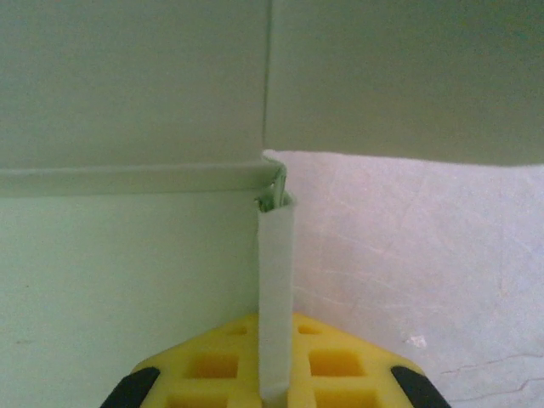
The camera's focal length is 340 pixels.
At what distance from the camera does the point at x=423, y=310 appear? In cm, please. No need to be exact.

It's roughly 10 cm from the lens.

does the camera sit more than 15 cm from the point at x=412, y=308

No

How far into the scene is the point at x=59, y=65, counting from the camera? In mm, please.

Close to 85 mm.

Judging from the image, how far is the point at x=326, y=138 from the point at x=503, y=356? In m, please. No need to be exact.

Just about 0.08 m.

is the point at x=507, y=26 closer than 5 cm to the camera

No

